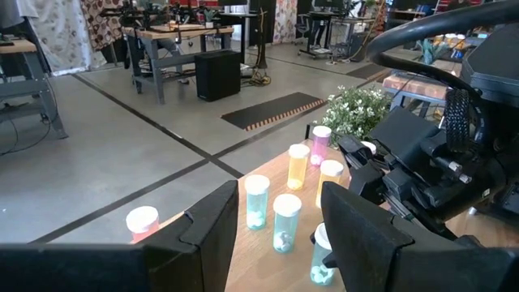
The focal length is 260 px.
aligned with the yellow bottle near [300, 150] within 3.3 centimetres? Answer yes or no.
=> no
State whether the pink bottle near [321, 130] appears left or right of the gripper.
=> right
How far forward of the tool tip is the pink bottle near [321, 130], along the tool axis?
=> 29.1 centimetres
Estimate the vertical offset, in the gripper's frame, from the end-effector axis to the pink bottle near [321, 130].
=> down 5.7 centimetres
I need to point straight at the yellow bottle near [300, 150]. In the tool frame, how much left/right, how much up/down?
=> right 4.1 centimetres and down 6.6 centimetres
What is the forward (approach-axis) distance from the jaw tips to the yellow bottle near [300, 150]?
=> 22.9 centimetres
